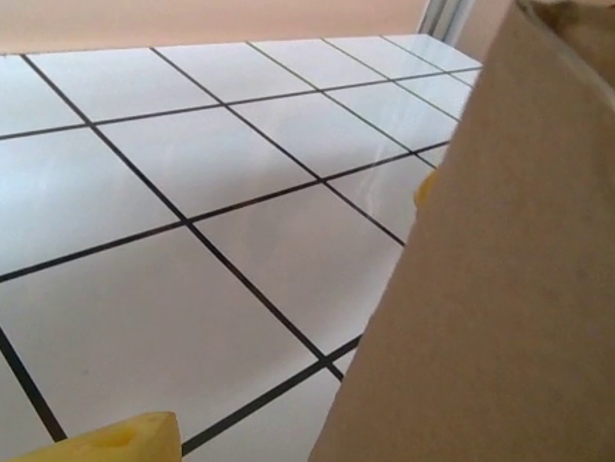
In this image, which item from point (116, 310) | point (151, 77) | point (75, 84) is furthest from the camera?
point (151, 77)

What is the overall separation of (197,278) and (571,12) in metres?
0.207

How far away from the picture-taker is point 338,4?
59.3cm

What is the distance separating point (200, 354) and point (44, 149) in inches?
6.04

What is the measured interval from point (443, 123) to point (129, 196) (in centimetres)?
29.1

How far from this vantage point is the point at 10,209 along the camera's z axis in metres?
0.239

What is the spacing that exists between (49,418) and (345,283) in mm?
143

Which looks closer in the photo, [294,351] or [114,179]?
[294,351]

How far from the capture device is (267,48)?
0.494 m

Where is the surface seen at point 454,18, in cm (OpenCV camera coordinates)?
(19.1, -27.7, 71.6)

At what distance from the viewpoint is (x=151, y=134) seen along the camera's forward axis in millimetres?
322

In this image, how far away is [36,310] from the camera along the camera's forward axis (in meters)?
0.200

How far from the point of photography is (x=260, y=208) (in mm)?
294

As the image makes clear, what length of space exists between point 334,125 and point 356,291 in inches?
7.01

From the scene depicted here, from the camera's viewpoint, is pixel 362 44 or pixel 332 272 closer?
pixel 332 272

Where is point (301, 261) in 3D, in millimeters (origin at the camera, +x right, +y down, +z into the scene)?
(-3, 15, 267)

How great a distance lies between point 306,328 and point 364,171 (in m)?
0.155

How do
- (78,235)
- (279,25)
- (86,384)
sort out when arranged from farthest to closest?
(279,25) > (78,235) > (86,384)

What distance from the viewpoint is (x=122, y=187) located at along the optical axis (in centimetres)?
27.4

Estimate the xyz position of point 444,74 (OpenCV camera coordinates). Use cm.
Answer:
(14.4, -16.4, 57.8)

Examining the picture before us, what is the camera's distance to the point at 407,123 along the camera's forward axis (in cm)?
44.2

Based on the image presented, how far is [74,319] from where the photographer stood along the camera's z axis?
0.202 meters

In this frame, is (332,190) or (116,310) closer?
(116,310)
